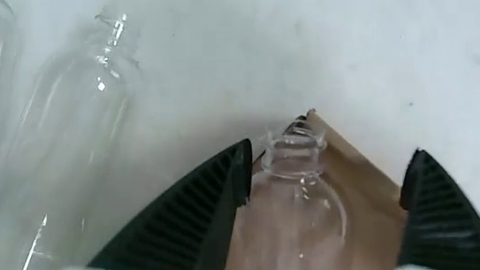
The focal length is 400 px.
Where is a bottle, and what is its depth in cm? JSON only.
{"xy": [57, 158], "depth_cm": 18.0}
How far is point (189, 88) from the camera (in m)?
0.185
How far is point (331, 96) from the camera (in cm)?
18.5
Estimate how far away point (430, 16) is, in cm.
19.1
